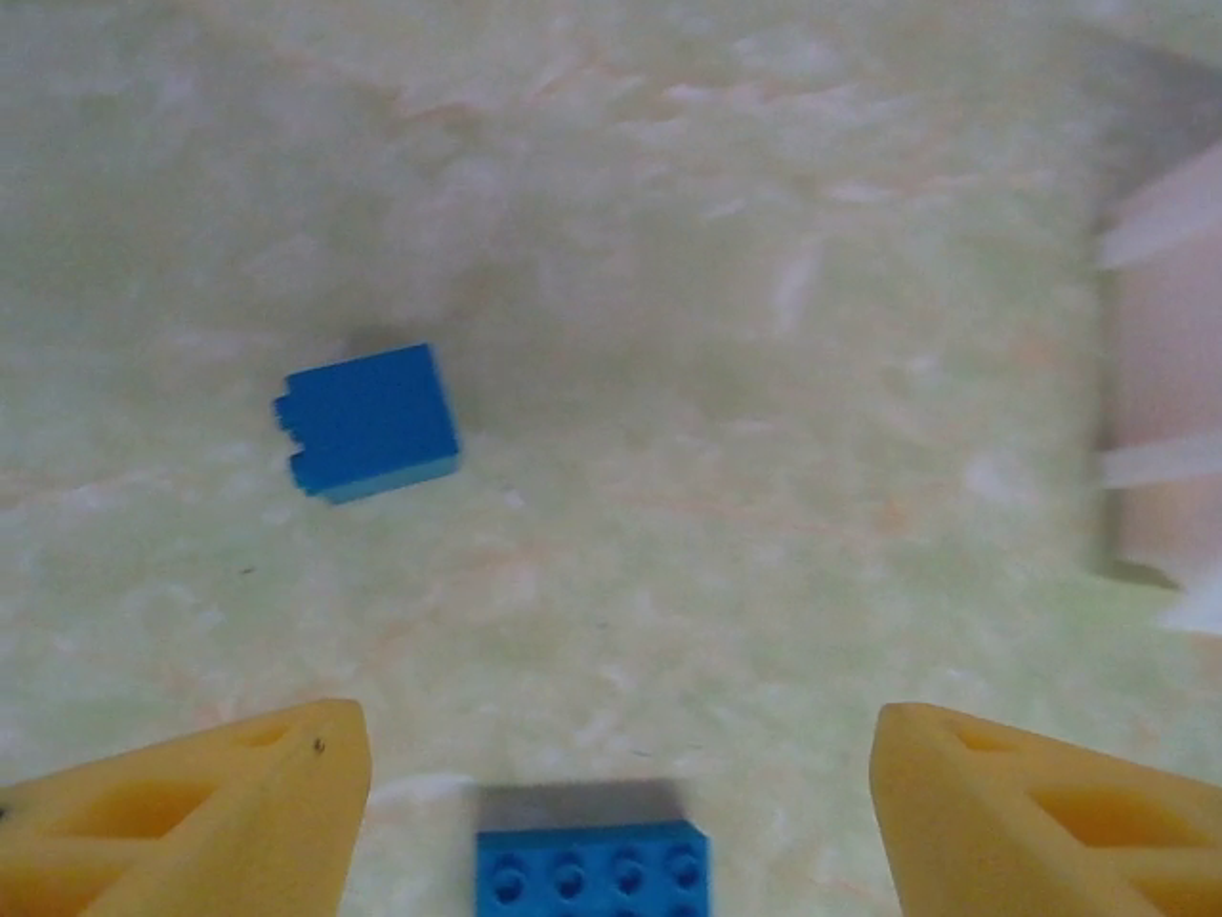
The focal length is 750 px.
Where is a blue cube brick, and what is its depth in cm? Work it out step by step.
Position in the image: (367, 423)
Edges: (297, 443), (447, 403)
Apparent size = √((447 − 297)² + (443 − 403)²) = 155 px
Actual size ≈ 3.9 cm
Distance = focal length × actual size / apparent size = 750 × 3.9 / 155 = 18.9 cm
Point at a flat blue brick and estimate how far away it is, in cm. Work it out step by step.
Position in the image: (594, 870)
Edges: (476, 869), (707, 869)
Apparent size = 707 − 476 = 231 px
Actual size ≈ 6.2 cm
Distance = focal length × actual size / apparent size = 750 × 6.2 / 231 = 20.1 cm
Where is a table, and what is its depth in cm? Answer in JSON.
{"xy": [764, 287], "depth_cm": 26.6}
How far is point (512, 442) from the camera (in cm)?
23.6
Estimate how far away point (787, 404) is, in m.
0.260
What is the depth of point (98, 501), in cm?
20.6
